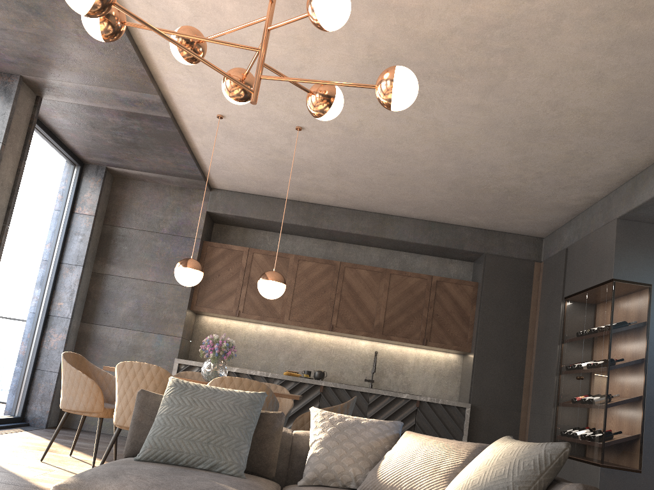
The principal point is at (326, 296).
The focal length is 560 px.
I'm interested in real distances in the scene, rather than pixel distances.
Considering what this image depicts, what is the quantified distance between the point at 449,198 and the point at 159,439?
4345 mm

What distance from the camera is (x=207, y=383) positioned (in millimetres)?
4154

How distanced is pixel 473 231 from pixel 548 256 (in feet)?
2.99

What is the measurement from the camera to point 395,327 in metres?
6.76

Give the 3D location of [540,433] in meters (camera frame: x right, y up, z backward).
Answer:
(2.27, -1.46, -6.00)

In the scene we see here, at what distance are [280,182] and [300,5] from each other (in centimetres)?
301

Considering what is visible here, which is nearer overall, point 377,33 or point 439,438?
point 439,438

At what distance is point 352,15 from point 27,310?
14.8 ft

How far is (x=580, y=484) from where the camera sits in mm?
1440

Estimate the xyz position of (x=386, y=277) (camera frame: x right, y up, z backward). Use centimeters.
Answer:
(72, 24, -685)

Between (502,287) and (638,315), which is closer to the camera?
(638,315)

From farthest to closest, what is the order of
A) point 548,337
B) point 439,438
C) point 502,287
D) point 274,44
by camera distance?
point 502,287
point 548,337
point 274,44
point 439,438

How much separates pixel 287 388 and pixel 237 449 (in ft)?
12.3

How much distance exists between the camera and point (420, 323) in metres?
6.77

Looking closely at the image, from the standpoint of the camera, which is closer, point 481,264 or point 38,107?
point 38,107

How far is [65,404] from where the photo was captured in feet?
14.1

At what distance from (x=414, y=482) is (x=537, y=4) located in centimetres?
260

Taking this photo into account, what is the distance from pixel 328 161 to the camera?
557 centimetres

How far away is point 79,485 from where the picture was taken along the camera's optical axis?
216cm

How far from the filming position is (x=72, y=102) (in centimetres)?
502

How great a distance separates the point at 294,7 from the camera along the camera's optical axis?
3401mm

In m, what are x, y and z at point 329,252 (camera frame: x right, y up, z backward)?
(0.04, 0.56, -7.26)

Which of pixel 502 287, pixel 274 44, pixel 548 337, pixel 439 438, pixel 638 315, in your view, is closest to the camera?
pixel 439 438
